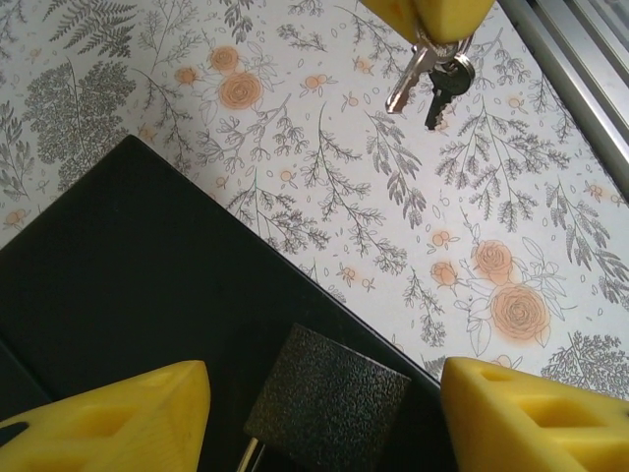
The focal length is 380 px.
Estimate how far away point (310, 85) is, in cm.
34.1
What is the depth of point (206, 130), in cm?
33.4
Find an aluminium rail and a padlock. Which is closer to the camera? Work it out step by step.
Aluminium rail: at (580, 69), depth: about 32.7 cm
Padlock: at (330, 399), depth: about 8.7 cm
Comparison: 8.7 < 32.7
Closer to the camera: padlock
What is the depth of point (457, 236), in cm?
29.0
